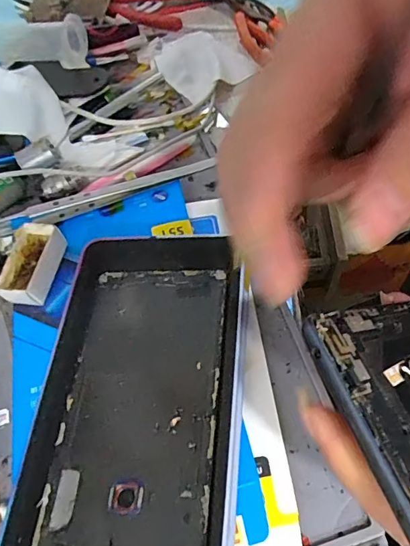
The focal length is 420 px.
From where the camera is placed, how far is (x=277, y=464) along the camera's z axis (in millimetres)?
184

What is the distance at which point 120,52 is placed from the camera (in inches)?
16.29

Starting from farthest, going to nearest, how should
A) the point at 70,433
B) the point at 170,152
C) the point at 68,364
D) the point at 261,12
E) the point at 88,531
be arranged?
the point at 261,12, the point at 170,152, the point at 68,364, the point at 70,433, the point at 88,531

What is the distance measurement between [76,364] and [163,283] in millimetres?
64

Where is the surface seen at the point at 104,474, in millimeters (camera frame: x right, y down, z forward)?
(-46, 93, 186)

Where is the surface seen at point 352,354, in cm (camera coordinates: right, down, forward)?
(4.6, 2.6, 12.5)

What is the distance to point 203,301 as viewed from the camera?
23.1cm

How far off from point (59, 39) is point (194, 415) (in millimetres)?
344

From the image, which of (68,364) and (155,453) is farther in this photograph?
(68,364)

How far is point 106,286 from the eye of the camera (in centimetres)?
24.8

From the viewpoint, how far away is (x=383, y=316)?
0.466 ft

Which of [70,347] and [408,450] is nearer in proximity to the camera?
[408,450]

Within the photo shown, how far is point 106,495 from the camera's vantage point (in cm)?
18.1

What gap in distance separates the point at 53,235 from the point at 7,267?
32mm

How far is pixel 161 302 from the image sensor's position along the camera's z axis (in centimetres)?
23.8

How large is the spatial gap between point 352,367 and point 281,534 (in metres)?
0.096

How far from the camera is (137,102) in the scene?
15.04 inches

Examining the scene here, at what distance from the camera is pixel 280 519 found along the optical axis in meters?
0.169

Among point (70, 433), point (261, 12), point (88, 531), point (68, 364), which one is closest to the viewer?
point (88, 531)

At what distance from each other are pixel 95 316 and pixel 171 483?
0.101 metres

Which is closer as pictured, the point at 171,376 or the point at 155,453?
the point at 155,453

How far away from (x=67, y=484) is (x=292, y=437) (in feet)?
0.352

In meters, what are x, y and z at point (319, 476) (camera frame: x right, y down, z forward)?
(0.054, 0.097, 0.185)
